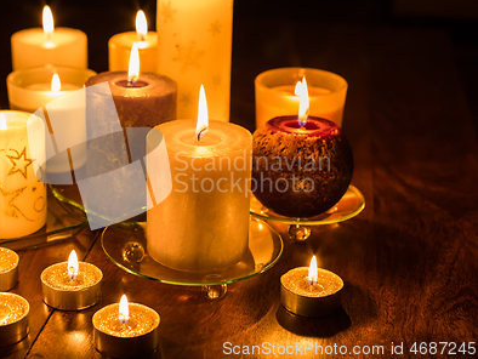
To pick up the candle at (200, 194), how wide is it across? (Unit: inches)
2.6in
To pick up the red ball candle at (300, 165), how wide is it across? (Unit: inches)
2.9in
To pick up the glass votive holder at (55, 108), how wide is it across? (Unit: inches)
3.0in
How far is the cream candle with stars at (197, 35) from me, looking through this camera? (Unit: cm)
81.9cm
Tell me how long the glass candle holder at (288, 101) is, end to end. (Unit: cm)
7.7cm
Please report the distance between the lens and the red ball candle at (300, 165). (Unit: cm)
75.3cm
